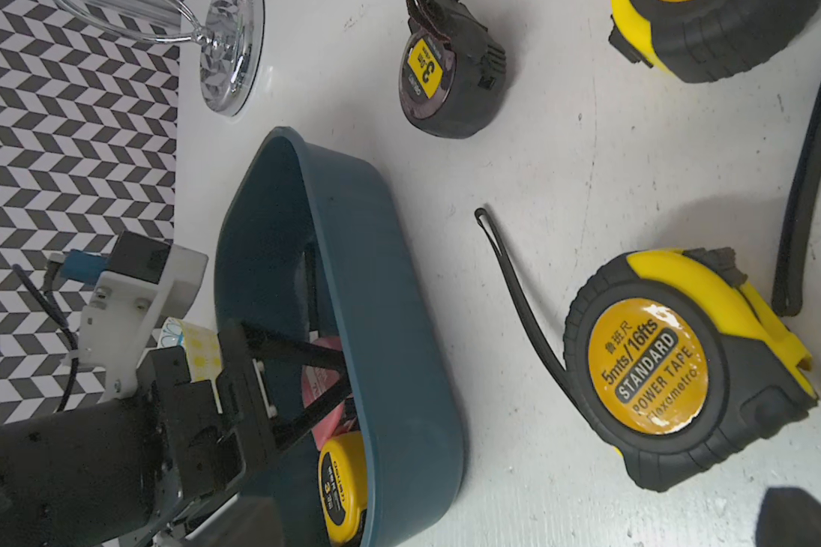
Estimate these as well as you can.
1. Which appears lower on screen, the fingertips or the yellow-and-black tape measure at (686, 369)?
The fingertips
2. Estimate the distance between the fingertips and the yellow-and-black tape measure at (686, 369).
Approximately 7.8 centimeters
